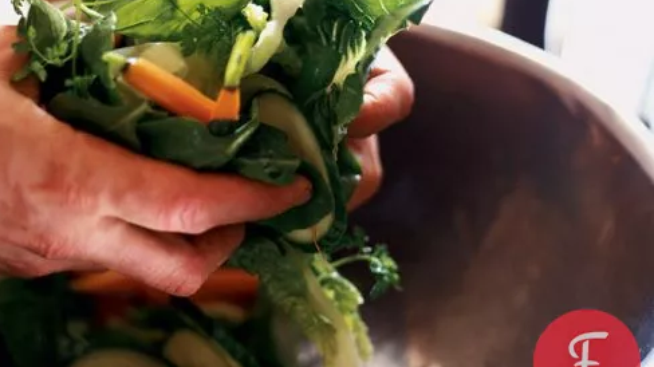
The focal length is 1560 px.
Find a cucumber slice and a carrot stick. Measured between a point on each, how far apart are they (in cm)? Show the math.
Cucumber slice: at (302, 148), depth ≈ 68.5 cm
Carrot stick: at (168, 90), depth ≈ 65.5 cm
Gap across the image ≈ 6.2 cm
Depth gap = 68.5 − 65.5 = 3.0 cm
Distance = √(gap across the image² + depth gap²) = √(6.2² + 3.0²) = 6.9 cm
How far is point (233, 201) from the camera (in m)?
0.647
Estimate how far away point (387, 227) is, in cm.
89.5
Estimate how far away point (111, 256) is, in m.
0.661
